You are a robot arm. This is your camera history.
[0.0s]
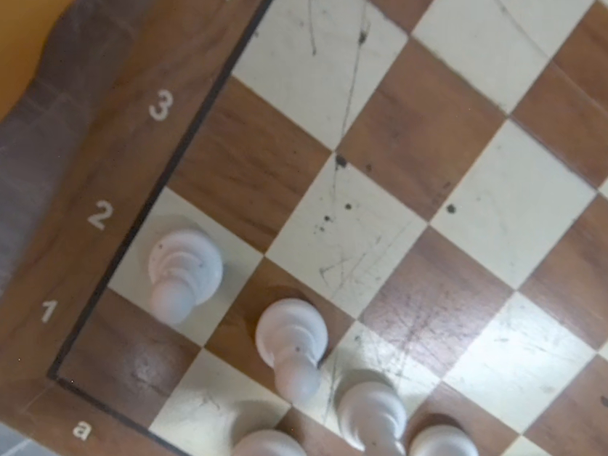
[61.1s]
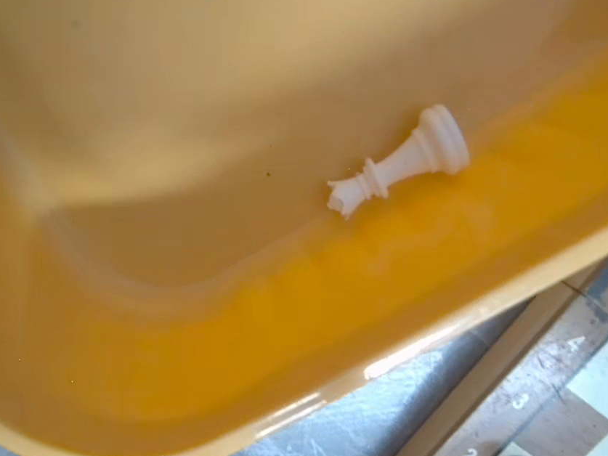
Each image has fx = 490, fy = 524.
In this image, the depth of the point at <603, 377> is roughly 7 in.
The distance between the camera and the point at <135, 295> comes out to 6 in.
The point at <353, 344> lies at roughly 4 in from the camera.
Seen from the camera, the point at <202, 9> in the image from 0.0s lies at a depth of 4 in.
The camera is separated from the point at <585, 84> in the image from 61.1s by 6 in.
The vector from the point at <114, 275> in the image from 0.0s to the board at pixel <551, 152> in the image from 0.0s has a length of 4 in.
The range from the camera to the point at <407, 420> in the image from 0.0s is 5 in.
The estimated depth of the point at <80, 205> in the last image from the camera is 6 in.
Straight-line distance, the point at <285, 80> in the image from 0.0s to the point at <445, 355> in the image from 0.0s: 3 in.
